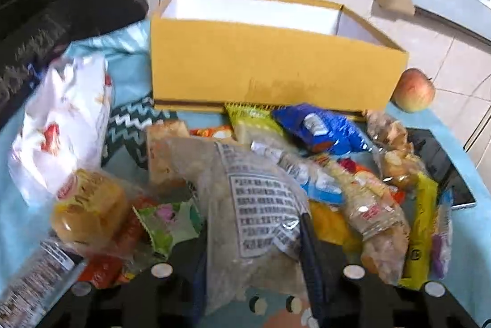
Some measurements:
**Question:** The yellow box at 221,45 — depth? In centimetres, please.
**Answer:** Maybe 27.9cm.

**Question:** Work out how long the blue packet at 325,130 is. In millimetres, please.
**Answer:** Maybe 126mm.

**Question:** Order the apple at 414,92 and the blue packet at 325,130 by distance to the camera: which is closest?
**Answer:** I'd say the blue packet.

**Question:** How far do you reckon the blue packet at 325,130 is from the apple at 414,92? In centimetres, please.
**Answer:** About 24.0cm apart.

